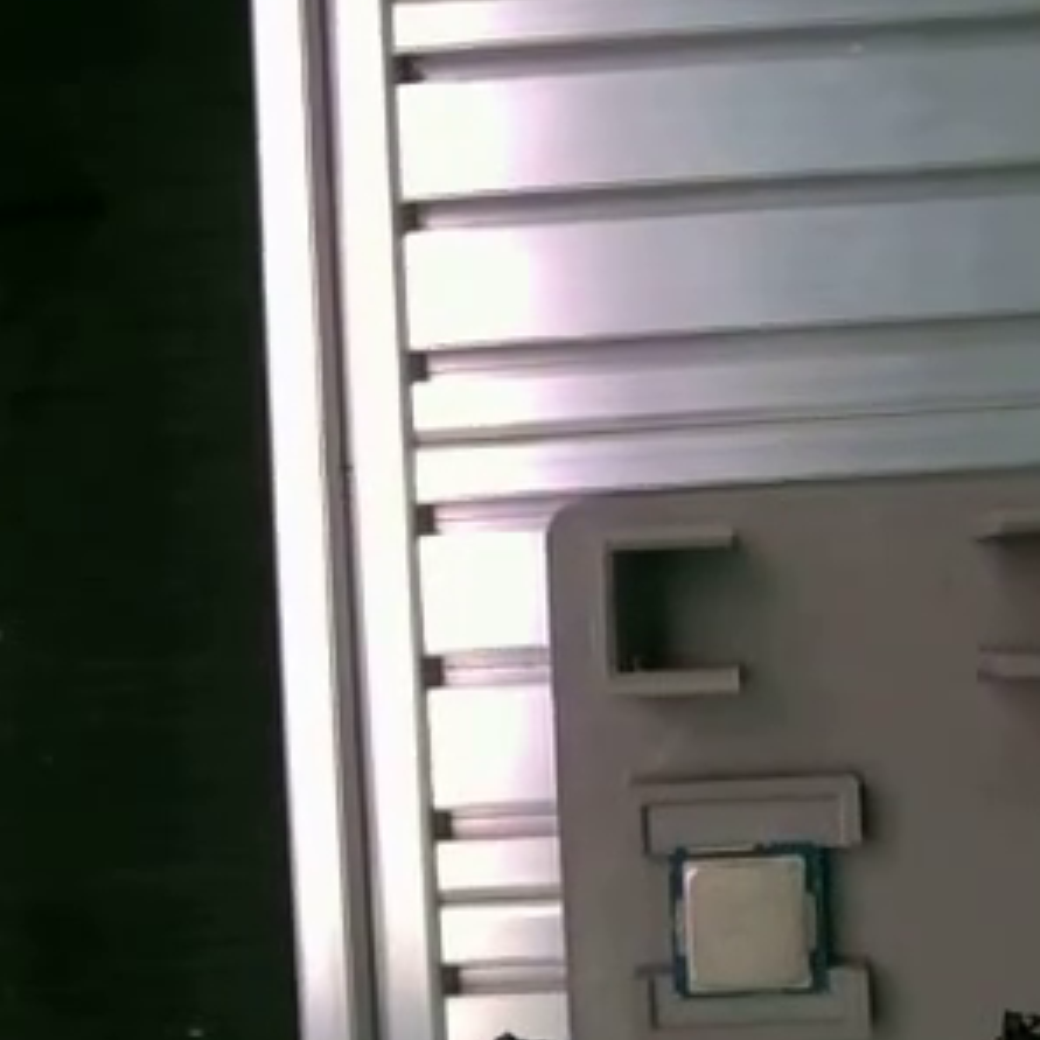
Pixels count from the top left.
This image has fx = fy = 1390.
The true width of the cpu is 38mm.
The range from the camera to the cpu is 337mm.
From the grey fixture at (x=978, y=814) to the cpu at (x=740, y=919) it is 66mm.
